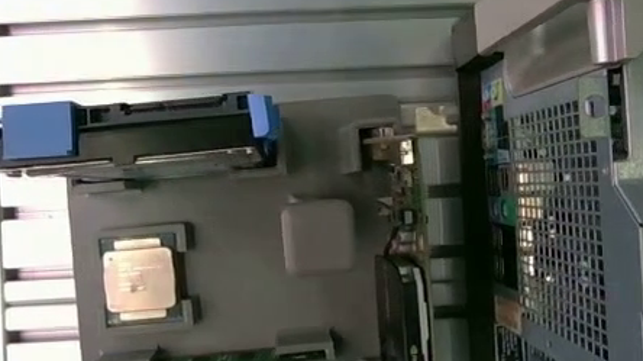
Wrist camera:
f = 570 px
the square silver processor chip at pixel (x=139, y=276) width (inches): 1.7
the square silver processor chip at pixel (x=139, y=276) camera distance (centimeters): 34.8
